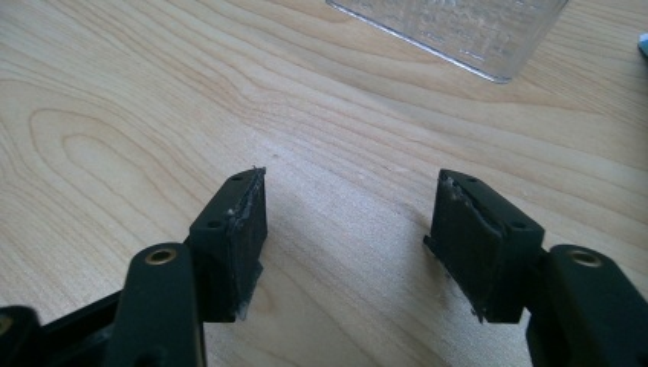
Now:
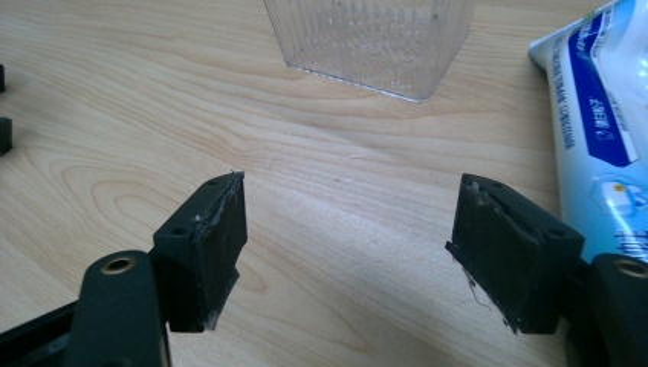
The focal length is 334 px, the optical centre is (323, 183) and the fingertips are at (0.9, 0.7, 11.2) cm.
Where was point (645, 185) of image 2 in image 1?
out of view
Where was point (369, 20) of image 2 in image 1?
out of view
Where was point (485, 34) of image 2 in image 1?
[583, 14]
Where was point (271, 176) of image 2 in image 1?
[293, 144]
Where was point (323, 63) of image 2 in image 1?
[377, 9]
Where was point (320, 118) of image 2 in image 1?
[366, 78]
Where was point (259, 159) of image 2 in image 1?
[278, 118]
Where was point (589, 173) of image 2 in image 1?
out of view
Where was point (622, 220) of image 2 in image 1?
out of view
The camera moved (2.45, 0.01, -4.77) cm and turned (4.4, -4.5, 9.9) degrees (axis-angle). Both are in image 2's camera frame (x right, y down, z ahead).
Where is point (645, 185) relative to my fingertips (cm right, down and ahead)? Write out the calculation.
In image 1: out of view, so can't triangulate
Estimated depth: about 10.4 cm
Right of the camera = (x - centre x) * depth / focal length = (645 - 323) * 10.4 / 334 = 10.0 cm
Down from the camera = (y - centre y) * depth / focal length = (185 - 183) * 10.4 / 334 = 0.1 cm
From the fingertips = (right, down, depth) - fingertips = (10.0, 0.1, 10.4) - (0.9, 0.7, 11.2) = (9.1, -0.6, -0.8) cm
Would the fingertips close on that exact spot? no
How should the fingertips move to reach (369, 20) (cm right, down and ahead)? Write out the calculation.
In image 1: out of view, so can't triangulate
Estimated depth: about 15.9 cm
Right of the camera = (x - centre x) * depth / focal length = (369 - 323) * 15.9 / 334 = 2.2 cm
Down from the camera = (y - centre y) * depth / focal length = (20 - 183) * 15.9 / 334 = -7.8 cm
From the fingertips = (right, down, depth) - fingertips = (2.2, -7.8, 15.9) - (0.9, 0.7, 11.2) = (1.3, -8.5, 4.7) cm
Would the fingertips close on that exact spot? no
